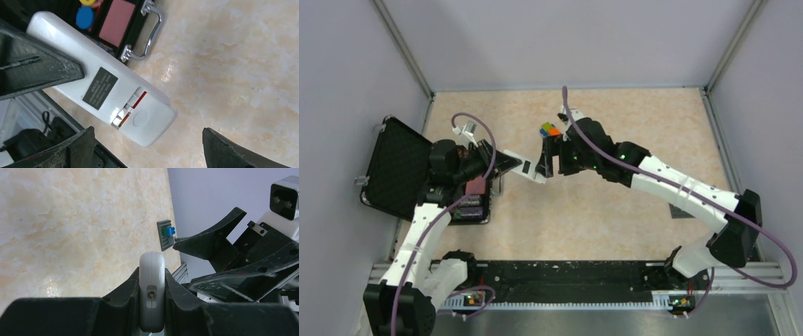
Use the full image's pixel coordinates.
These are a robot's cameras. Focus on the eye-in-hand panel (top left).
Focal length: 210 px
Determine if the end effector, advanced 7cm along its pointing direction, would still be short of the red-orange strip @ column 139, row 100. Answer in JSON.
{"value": false}

